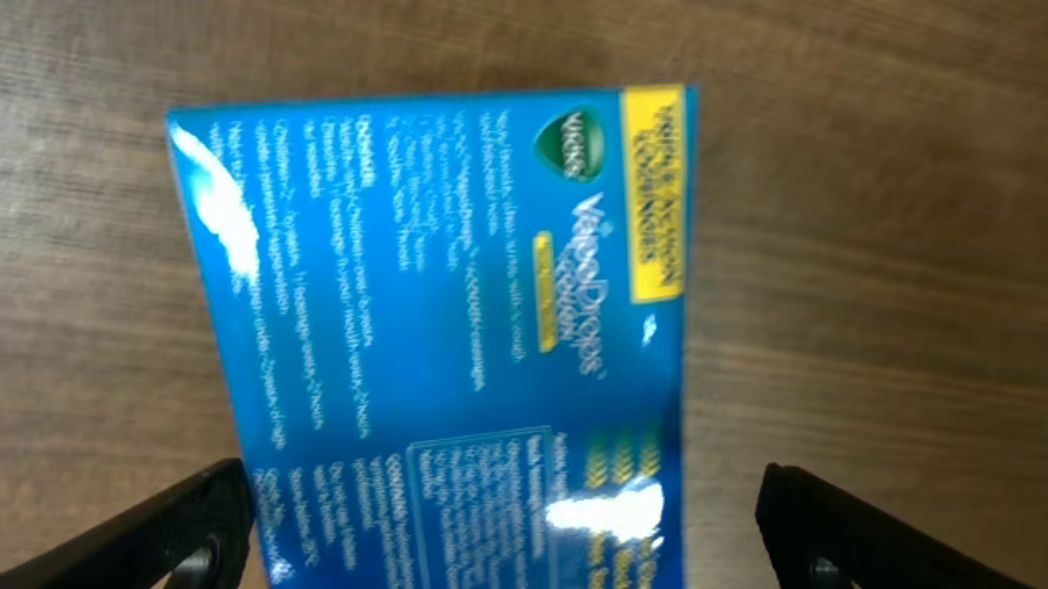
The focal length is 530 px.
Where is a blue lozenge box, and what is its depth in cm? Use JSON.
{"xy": [438, 234], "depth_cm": 8.4}
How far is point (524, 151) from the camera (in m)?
0.083
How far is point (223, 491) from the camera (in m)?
0.085
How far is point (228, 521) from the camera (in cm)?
8.6
